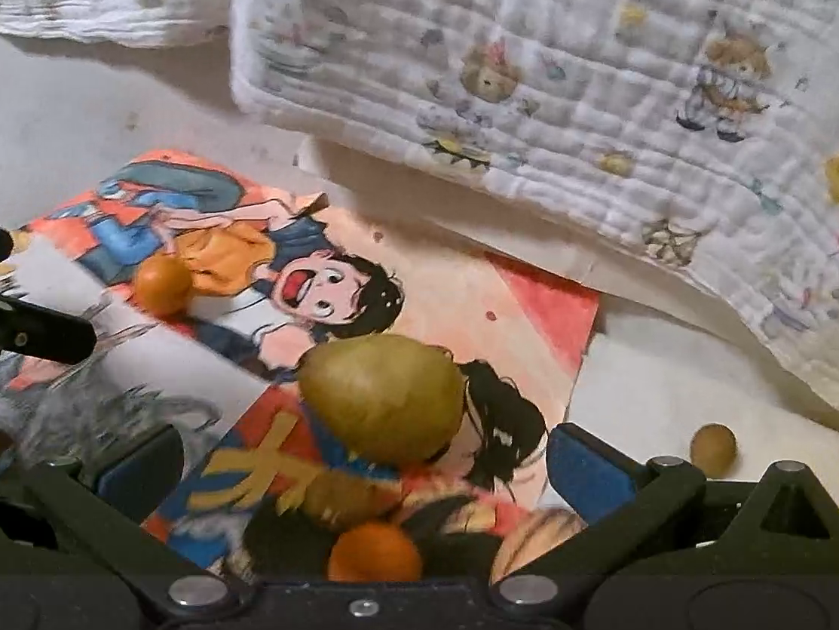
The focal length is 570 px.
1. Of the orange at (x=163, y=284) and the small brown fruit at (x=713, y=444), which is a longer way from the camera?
orange
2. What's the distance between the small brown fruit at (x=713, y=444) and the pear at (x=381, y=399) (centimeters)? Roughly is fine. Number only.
18
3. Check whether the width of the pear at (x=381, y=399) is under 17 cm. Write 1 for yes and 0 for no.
1
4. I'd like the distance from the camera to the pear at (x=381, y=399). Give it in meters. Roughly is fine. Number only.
0.22
